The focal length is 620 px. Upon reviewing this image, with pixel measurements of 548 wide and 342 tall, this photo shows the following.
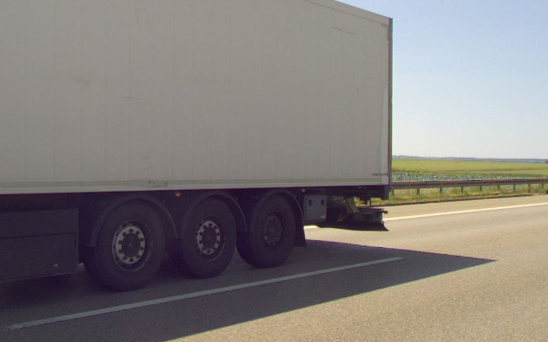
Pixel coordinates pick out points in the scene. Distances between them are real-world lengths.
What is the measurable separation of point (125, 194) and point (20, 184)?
1.81m

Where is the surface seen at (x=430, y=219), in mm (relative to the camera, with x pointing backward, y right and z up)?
(-17332, 4025, -1231)

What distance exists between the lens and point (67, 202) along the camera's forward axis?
6.81 metres

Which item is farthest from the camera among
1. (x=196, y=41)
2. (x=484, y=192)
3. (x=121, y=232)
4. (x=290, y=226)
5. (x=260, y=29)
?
(x=484, y=192)

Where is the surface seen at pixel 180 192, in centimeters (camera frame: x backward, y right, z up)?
(-823, -125, -28)

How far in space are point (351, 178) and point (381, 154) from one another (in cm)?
104

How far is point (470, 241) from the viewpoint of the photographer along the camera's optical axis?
41.7 ft

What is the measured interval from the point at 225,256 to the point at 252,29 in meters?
3.00

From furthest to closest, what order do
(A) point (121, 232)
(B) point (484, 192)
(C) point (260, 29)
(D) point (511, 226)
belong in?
(B) point (484, 192) → (D) point (511, 226) → (C) point (260, 29) → (A) point (121, 232)

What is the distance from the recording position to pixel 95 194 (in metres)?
7.24

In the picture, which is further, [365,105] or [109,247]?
[365,105]

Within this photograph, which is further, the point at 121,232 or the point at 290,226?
the point at 290,226

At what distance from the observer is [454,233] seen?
1393 cm

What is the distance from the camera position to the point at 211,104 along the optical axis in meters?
8.01

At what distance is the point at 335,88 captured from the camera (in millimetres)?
10159

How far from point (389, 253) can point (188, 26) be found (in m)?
5.22

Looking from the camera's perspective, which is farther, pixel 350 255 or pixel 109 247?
pixel 350 255

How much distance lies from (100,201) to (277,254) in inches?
118

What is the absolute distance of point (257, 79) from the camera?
871 cm

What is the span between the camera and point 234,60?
8.35 meters

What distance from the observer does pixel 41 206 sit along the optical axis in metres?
6.62

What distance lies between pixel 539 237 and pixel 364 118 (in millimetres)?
5176

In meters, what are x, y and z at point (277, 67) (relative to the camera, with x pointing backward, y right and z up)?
(-9.03, 0.04, 1.43)
